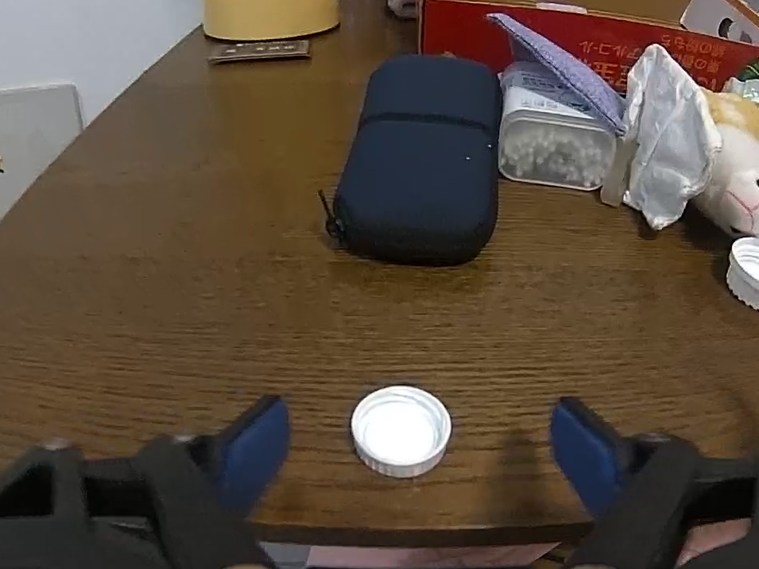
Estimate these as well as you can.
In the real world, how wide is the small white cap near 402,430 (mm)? Best guess: 30 mm.
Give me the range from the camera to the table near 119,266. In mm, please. Roughly 239 mm from the viewpoint.
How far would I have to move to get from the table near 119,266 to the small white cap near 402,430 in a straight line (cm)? Best guess: 15.3 cm.
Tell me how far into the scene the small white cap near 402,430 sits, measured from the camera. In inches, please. 6.8 in from the camera.
